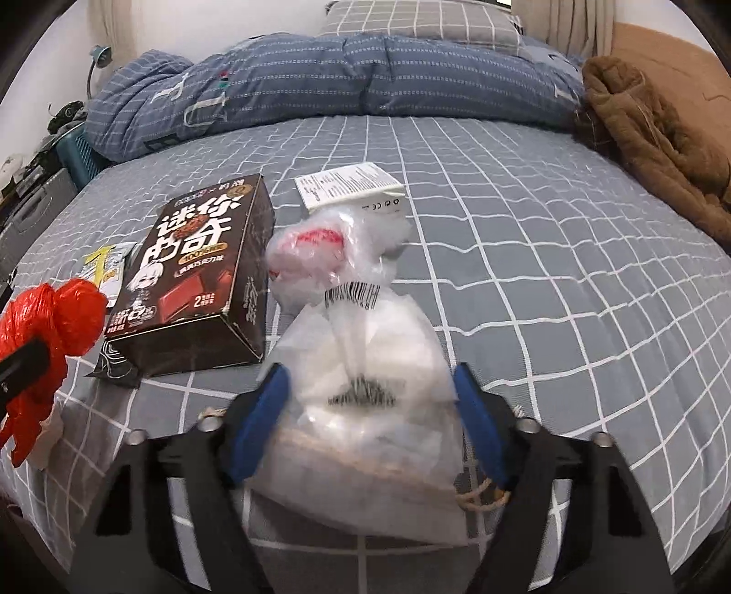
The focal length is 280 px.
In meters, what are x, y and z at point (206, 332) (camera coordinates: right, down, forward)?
(-0.077, 0.016, 0.114)

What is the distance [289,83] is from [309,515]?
70.6 centimetres

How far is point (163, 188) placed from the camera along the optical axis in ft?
1.16

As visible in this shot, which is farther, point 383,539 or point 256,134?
point 256,134

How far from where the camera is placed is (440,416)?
0.10 metres

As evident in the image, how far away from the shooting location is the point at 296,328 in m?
0.11

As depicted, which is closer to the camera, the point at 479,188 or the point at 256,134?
the point at 479,188

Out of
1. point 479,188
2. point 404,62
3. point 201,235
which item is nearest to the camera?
point 201,235

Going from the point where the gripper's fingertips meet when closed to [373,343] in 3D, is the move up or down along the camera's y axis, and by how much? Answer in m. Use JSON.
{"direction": "up", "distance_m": 0.020}

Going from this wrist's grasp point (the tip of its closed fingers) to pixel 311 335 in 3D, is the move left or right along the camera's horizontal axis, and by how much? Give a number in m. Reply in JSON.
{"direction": "left", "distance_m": 0.024}

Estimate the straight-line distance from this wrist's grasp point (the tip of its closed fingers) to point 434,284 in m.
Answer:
0.08

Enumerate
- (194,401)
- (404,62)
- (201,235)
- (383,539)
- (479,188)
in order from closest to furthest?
(383,539) → (194,401) → (201,235) → (479,188) → (404,62)

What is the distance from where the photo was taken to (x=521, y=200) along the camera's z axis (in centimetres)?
25.9

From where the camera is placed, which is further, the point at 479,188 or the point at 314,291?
the point at 479,188

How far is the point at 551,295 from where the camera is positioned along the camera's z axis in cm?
17.0

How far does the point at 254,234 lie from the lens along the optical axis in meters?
0.16

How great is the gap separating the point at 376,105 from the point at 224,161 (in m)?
0.36

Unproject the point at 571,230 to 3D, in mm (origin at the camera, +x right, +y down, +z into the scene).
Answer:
(197, -67, 222)

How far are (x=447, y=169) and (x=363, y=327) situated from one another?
28.7 cm

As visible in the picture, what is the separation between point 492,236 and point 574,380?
13.0 cm

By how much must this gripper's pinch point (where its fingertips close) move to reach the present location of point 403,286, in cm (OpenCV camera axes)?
(1.9, -4.4, 4.8)

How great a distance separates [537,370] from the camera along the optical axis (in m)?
0.14

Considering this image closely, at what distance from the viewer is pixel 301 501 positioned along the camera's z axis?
83mm

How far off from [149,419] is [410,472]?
0.481ft

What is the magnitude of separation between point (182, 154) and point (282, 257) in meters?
0.64

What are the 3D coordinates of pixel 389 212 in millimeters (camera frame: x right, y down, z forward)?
(13, -61, 194)

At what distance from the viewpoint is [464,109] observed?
21.08 inches
